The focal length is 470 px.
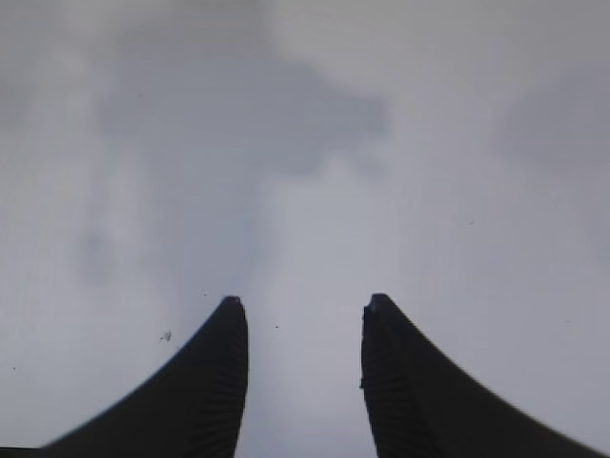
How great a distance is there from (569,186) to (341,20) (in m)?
0.163

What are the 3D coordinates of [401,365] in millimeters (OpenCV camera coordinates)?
(17, 28, 84)

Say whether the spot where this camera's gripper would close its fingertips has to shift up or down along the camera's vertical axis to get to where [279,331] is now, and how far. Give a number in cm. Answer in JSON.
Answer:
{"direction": "down", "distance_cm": 4.7}

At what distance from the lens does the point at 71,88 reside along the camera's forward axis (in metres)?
0.272

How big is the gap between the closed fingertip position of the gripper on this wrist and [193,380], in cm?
4.5

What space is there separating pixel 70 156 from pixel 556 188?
0.931 feet

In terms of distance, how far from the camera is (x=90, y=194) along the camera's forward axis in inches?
10.90

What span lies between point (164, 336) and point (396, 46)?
0.219m

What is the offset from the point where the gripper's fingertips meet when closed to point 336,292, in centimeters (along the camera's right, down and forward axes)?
(1.9, 2.3, 15.9)

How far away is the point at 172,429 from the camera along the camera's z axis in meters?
0.065

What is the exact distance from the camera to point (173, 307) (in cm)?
28.2

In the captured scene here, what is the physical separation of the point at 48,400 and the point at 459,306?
25.6 centimetres

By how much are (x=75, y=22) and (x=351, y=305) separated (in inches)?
8.99

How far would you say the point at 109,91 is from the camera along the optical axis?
27.2cm

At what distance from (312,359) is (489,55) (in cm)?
20.5

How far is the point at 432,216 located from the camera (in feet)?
0.905

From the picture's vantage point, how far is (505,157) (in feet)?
0.895

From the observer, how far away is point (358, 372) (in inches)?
11.21

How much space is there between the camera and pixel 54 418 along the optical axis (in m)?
0.289

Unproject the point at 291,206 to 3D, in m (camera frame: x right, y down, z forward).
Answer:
(-0.009, -0.003, 0.276)

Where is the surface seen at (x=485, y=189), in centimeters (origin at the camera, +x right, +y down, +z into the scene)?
(10.4, -1.3, 27.4)

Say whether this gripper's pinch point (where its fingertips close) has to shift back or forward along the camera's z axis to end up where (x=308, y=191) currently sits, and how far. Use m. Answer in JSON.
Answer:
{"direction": "forward", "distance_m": 0.154}
